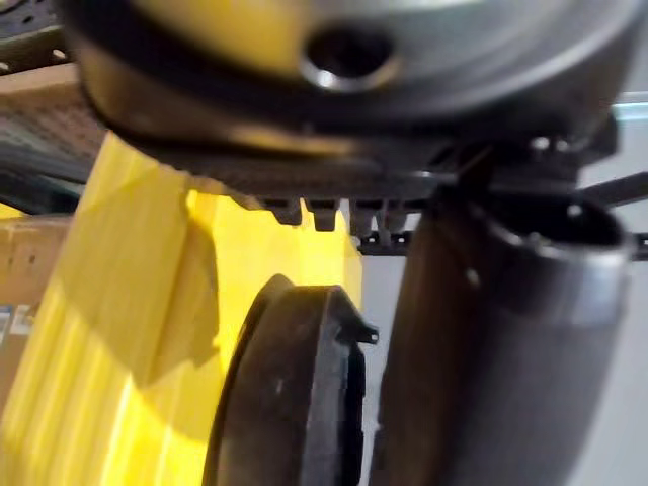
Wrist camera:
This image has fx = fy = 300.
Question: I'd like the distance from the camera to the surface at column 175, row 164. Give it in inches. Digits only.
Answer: 2.1

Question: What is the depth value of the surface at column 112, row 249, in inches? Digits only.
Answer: 3.6

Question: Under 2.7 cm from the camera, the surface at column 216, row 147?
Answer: nope

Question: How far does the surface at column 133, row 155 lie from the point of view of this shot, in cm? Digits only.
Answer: 9.9

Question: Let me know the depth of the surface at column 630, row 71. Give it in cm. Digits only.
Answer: 4.3

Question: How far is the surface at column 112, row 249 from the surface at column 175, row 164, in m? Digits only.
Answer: 0.056

